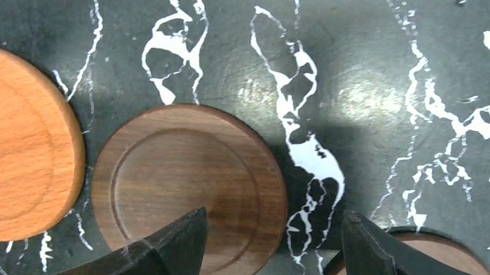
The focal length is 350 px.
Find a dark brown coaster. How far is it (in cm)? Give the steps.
Pixel: (191, 192)
Edge pixels: (102, 149), (282, 237)
Apparent span = sqrt((282 - 102)^2 + (237 - 149)^2) = 200 px
Real span: about 8.9 cm
Distance from the camera = focal length * real span / apparent span = 350 * 8.9 / 200 = 15.6 cm
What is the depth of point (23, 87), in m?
0.14
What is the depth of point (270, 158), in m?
0.15
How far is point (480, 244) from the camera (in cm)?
16.0
